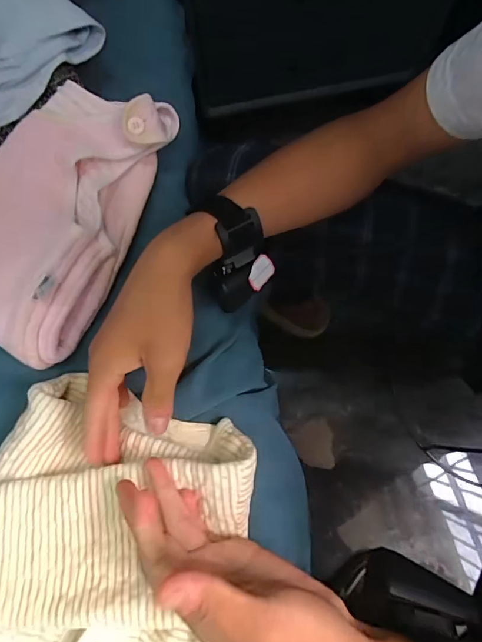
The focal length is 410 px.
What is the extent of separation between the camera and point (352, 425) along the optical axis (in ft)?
2.758

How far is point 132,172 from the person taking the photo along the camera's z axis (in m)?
0.379

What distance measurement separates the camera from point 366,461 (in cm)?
83.2

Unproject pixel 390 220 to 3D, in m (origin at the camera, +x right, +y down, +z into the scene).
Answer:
(0.148, -0.104, 0.395)

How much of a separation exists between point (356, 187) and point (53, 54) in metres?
0.318

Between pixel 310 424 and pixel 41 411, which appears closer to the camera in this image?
pixel 41 411

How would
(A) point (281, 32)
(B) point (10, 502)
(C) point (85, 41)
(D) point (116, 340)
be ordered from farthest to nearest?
(A) point (281, 32) > (C) point (85, 41) > (B) point (10, 502) > (D) point (116, 340)

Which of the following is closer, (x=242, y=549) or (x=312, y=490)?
(x=242, y=549)

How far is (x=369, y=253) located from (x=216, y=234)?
0.584 feet

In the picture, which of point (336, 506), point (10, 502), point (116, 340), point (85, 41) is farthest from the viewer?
point (336, 506)

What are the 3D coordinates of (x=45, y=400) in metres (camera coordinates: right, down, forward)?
(-0.152, 0.057, 0.326)

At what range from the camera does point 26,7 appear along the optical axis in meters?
0.367

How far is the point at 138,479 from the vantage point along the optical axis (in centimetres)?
31.3

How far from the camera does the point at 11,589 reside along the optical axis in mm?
302

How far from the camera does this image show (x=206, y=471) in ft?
1.003

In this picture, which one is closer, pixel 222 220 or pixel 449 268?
pixel 222 220

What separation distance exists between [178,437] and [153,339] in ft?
0.329

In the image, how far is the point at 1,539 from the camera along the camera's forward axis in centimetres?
31.0

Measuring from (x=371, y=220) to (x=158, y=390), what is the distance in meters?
0.258

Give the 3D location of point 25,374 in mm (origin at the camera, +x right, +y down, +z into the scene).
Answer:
(-191, 42, 370)

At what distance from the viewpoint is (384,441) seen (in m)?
0.833

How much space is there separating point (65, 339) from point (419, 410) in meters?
0.707

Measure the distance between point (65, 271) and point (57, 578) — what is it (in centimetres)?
21.9
